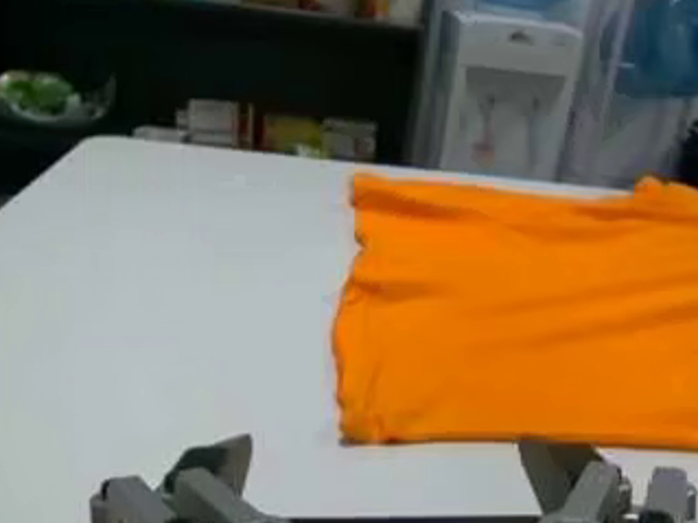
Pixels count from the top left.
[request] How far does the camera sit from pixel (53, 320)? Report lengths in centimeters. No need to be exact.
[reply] 43 cm.
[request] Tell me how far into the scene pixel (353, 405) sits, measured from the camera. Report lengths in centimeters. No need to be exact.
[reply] 38 cm.
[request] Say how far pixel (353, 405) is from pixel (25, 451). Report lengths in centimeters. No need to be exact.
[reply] 16 cm.
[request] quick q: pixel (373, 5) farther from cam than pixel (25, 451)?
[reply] Yes.
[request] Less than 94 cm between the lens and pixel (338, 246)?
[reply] Yes.
